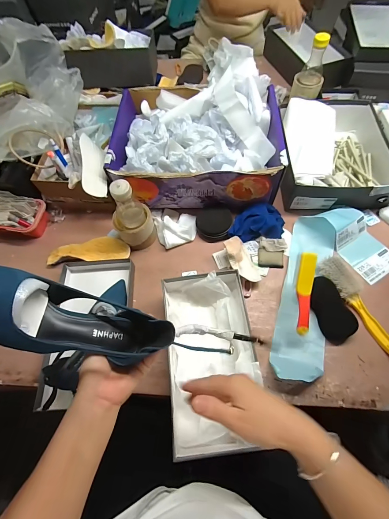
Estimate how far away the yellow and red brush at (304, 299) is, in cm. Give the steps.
Edge pixels: (309, 252), (298, 334)
Actual size across the line of sight: about 15.8 cm
Apparent size = sqrt((309 - 298)^2 + (334 - 252)^2) = 83 px
Focal length: about 260 px
Distance = focal length * actual size / apparent size = 260 * 15.8 / 83 = 49.5 cm
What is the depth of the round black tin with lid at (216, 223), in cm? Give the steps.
Edge pixels: (195, 222), (232, 222)
Actual size across the line of sight: about 9.3 cm
Apparent size = 232 - 195 = 37 px
Distance = focal length * actual size / apparent size = 260 * 9.3 / 37 = 65.4 cm
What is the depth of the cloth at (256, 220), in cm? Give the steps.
Edge pixels: (228, 230), (284, 224)
Actual size across the line of sight: about 13.8 cm
Apparent size = sqrt((284 - 228)^2 + (230 - 224)^2) = 56 px
Distance = focal length * actual size / apparent size = 260 * 13.8 / 56 = 64.1 cm
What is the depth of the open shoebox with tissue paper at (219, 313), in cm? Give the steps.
Edge pixels: (210, 272), (223, 454)
Actual size across the line of sight: about 34.3 cm
Apparent size = sqrt((223 - 210)^2 + (454 - 272)^2) = 182 px
Distance = focal length * actual size / apparent size = 260 * 34.3 / 182 = 49.0 cm
